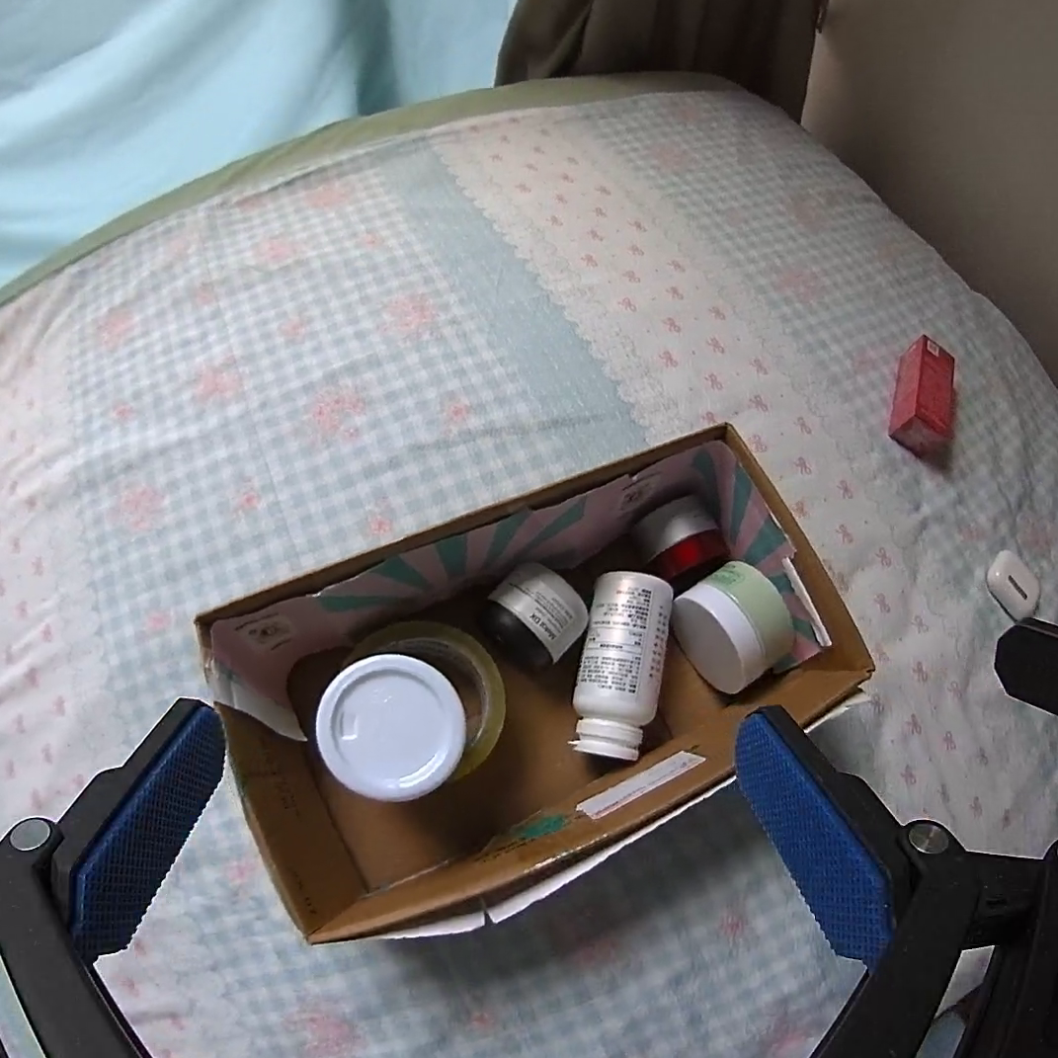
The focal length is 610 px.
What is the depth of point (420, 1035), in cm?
27.3
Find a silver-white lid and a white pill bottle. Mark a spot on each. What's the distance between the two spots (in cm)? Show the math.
Silver-white lid: at (537, 610), depth ≈ 32.8 cm
White pill bottle: at (620, 656), depth ≈ 32.3 cm
Offset in the image plane ≈ 5.2 cm
Depth offset = 32.8 − 32.3 = 0.5 cm
Straight-line distance = √(offset in the image plane² + depth offset²) = √(5.2² + 0.5²) = 5.2 cm
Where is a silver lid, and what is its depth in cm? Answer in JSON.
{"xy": [674, 538], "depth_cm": 34.9}
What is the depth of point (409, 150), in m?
0.550
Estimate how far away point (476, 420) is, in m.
0.428
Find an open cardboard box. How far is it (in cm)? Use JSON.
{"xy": [324, 859], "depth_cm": 28.1}
